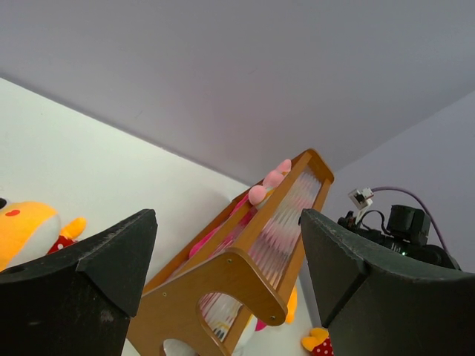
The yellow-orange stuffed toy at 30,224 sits 0.371 meters from the gripper's fingertips.
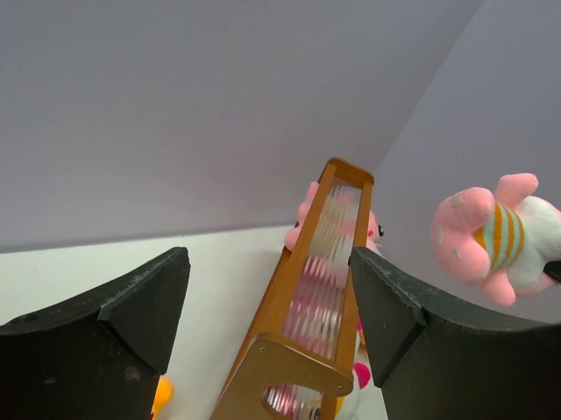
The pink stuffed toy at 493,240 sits 0.281 meters from the gripper's fingertips.
